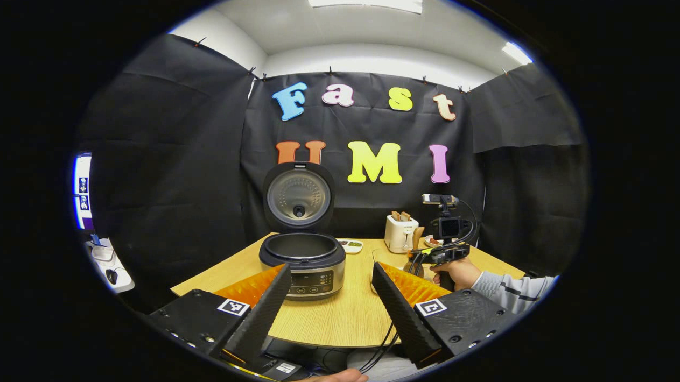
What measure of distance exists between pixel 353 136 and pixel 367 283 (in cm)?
89.9

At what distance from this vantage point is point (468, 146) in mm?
866

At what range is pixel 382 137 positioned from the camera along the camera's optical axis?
3.307ft

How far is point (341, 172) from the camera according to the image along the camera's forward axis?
1.002 m

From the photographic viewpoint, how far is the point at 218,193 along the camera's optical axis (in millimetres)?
807

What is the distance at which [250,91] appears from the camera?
95.4 cm

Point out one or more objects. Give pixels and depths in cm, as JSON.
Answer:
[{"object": "wooden table", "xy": [343, 313], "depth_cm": 30.0}]

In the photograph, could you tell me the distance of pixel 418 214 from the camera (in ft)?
3.160

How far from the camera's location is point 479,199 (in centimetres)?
82.5

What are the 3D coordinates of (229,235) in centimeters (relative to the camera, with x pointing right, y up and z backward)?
(-67.7, -31.3, -86.0)

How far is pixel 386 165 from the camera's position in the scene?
3.275ft

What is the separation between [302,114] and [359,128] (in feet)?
1.267

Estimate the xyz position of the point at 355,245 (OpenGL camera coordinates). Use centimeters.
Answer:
(7.2, -28.4, -75.0)

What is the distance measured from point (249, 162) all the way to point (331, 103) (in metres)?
0.696

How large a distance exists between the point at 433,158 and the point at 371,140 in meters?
0.412
